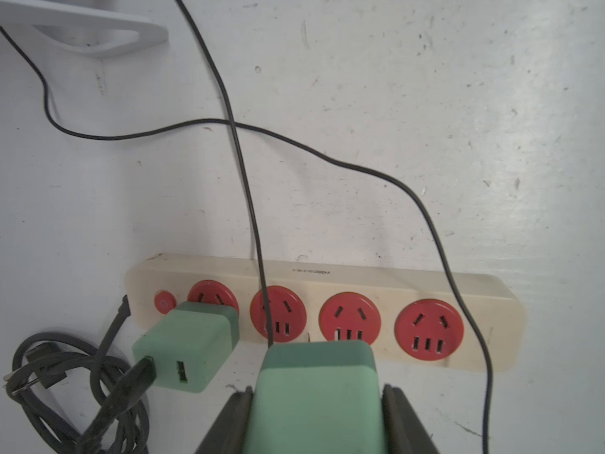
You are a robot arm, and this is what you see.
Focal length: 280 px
### the cream power strip located at (x=344, y=276) further than 7.7 centimetres from cam
Yes

### The spot at pixel (x=375, y=339) is how far from the camera? No need to be exact.
~16 centimetres

### What distance separates the spot at pixel (x=210, y=450) from the camera? No need to be exact.
~7 centimetres

### Not the pixel distance, the real one: how far is the green adapter located at (x=188, y=351) from the cream power strip located at (x=344, y=276)? No need to be exact.
~10 centimetres

